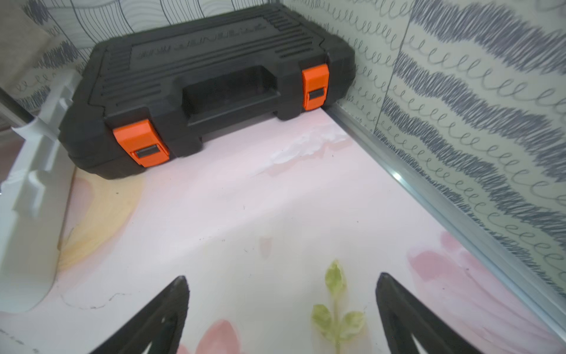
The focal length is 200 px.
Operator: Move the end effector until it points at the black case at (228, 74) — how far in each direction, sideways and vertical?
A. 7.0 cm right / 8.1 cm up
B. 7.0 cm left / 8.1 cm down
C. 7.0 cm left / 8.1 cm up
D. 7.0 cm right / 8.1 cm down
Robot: C.
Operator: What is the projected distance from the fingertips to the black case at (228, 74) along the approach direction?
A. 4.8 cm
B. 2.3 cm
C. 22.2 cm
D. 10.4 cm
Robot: C.
